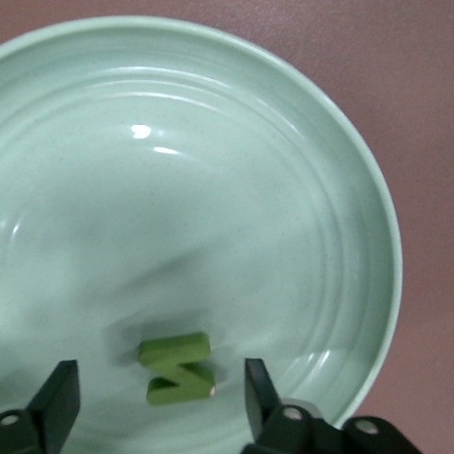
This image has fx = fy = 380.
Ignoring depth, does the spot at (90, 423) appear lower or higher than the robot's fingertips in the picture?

Lower.

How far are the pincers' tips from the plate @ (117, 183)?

8 centimetres.

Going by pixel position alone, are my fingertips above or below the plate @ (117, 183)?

Below.

